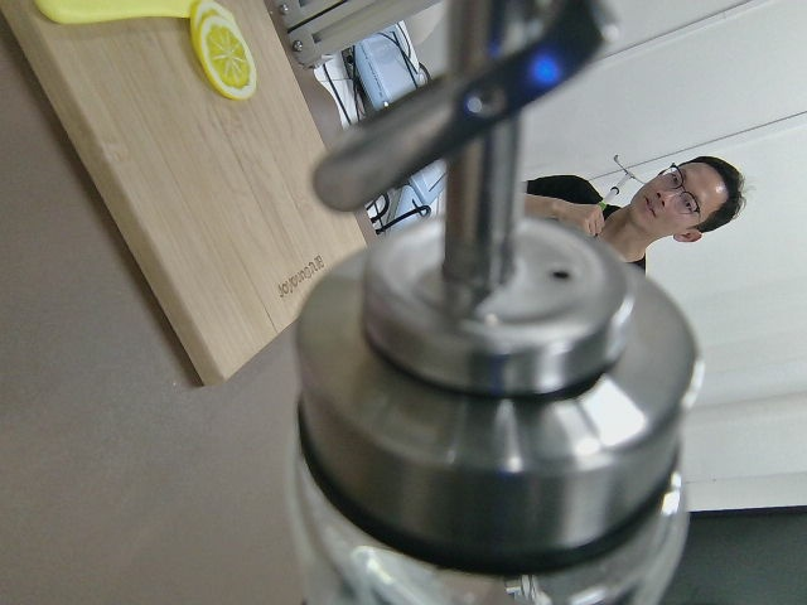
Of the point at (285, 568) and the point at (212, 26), the point at (285, 568) is lower.
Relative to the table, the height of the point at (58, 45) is 1.5 centimetres.
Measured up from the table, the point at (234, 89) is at 1.9 centimetres.
